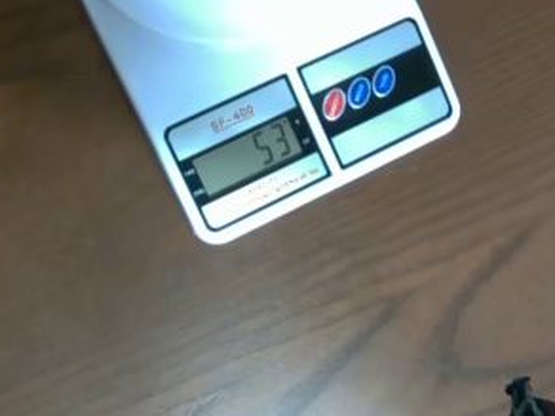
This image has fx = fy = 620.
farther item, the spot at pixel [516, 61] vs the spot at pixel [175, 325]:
the spot at pixel [516, 61]
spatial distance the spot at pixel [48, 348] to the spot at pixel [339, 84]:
7.6 in
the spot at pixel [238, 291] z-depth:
12.4 in
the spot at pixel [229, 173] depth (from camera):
11.8 in
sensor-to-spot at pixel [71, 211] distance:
11.9 in
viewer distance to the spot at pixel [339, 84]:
12.3 in
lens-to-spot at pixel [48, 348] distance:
11.6 in
